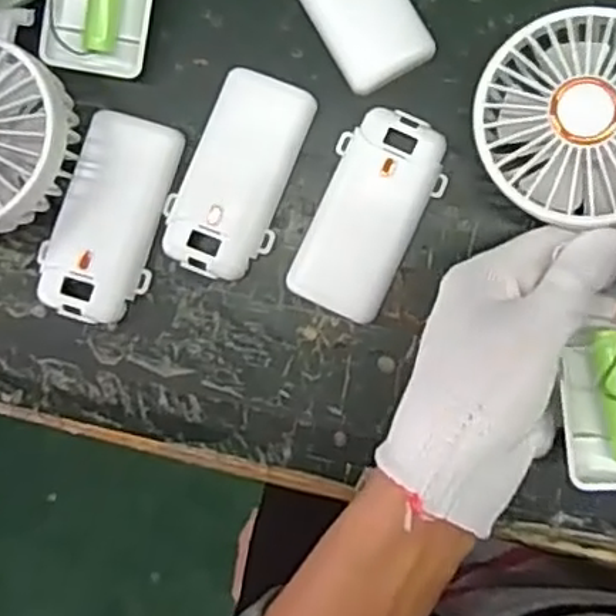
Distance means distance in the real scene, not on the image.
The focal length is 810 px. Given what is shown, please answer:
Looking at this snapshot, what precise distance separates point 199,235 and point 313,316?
6.3cm

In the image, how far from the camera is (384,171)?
1.166 feet

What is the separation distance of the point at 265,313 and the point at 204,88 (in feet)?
0.356

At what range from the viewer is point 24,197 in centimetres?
35.2

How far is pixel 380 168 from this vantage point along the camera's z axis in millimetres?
356

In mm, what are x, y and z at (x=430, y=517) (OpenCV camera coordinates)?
(44, 71, 299)

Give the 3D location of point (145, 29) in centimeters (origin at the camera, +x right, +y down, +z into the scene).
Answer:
(-7.6, -13.0, 37.0)

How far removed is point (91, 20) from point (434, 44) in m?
0.159

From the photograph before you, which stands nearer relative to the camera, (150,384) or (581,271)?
(581,271)

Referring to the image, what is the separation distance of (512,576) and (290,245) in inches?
7.46

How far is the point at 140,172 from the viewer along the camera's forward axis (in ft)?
1.239

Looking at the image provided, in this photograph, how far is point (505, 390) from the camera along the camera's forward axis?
0.292 m

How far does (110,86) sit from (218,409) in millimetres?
160

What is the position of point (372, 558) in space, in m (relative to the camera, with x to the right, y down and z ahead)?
(0.024, 0.087, 0.309)

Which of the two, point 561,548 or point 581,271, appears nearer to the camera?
point 581,271

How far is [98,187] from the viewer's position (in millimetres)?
377

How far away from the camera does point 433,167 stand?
1.178 feet

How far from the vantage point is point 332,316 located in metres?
0.377

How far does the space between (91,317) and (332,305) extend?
0.108 m

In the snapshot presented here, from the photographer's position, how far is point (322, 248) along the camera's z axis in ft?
1.210
